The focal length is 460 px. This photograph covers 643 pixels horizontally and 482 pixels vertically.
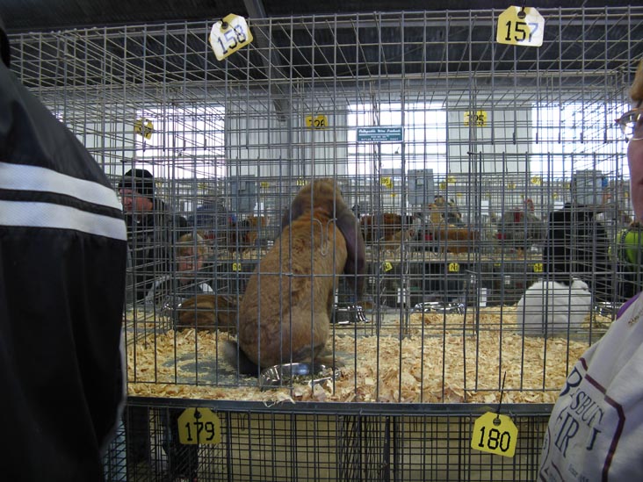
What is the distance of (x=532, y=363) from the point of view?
109 inches

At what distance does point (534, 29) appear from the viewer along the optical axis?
2.14m

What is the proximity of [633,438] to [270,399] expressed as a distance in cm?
166

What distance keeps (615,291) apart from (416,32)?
23.5ft

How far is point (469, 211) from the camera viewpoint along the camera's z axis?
2279 millimetres

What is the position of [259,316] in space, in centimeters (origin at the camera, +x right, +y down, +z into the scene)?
(-34, 42, 252)

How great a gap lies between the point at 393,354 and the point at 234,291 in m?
2.03

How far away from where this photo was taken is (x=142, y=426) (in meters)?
2.88

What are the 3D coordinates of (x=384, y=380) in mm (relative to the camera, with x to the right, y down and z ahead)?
(336, 748, 2438)

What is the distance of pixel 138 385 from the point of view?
2457 mm

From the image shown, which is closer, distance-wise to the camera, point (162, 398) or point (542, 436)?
point (162, 398)

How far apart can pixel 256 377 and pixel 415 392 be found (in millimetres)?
958

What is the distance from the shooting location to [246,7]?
7.15 m

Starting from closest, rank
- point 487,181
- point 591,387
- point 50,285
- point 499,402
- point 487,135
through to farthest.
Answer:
point 50,285
point 591,387
point 499,402
point 487,181
point 487,135

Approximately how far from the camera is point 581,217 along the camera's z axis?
196 inches

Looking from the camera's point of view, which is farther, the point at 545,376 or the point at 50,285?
the point at 545,376

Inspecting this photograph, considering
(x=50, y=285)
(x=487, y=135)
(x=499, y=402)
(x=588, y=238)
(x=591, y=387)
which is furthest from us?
(x=487, y=135)

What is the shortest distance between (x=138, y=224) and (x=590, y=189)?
4.58m

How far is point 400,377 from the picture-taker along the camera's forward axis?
7.14 ft

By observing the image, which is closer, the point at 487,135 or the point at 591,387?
the point at 591,387

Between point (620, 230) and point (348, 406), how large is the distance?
9.11 feet

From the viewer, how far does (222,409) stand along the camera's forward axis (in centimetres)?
222

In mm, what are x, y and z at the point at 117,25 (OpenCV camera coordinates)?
(-3762, -3980, 8383)
